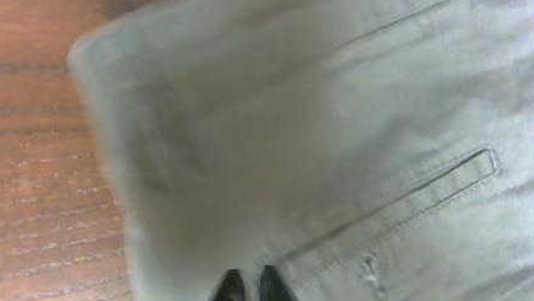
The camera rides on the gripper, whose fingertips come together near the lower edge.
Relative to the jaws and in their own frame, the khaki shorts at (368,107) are 2.6 inches to the right, 0.1 inches up and 5.5 inches forward.
